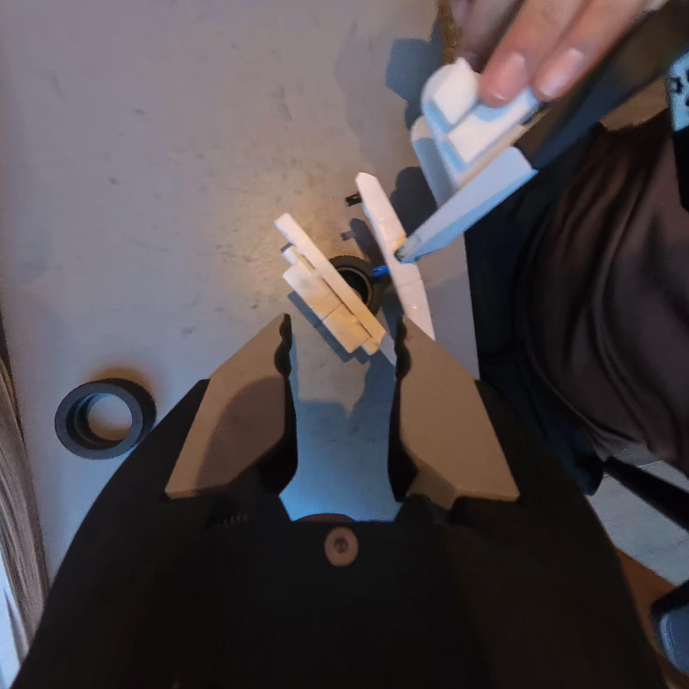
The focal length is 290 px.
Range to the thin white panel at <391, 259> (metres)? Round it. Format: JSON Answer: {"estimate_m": 0.15}
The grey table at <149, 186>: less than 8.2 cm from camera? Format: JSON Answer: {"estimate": false}
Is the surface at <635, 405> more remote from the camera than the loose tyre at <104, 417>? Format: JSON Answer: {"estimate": true}
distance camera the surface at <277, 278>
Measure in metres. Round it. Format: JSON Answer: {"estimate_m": 0.18}
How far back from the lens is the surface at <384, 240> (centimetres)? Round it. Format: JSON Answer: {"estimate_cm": 15}
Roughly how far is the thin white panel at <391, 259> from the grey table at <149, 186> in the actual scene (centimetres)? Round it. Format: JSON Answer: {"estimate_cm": 15}
